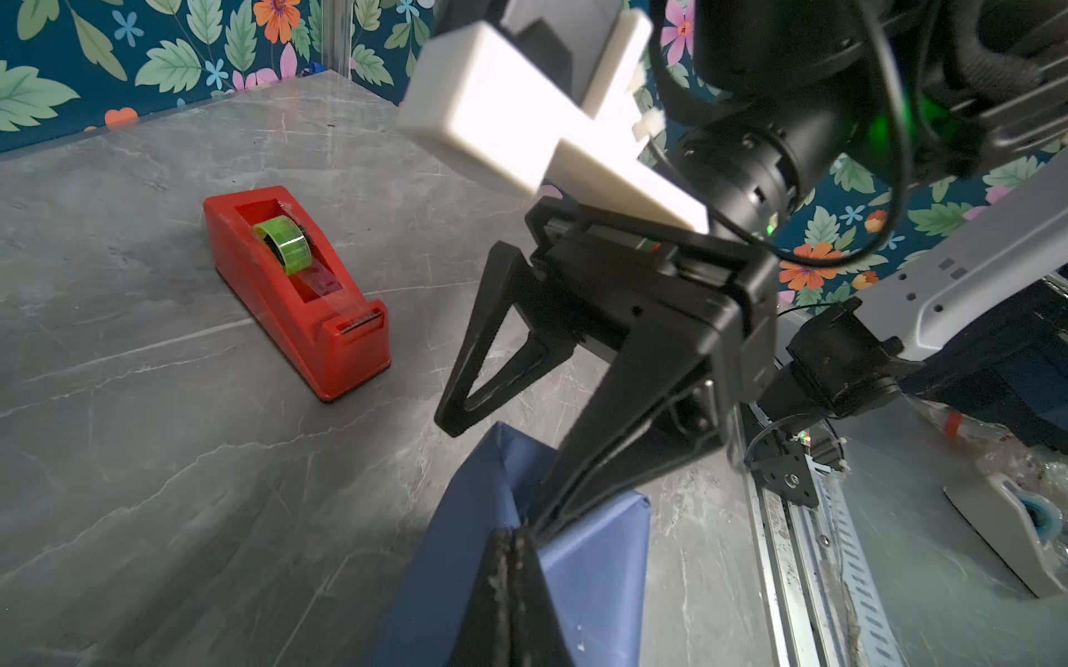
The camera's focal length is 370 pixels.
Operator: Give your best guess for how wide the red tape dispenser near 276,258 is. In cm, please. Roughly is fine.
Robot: 7 centimetres
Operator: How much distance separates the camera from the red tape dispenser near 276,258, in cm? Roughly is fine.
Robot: 26 centimetres
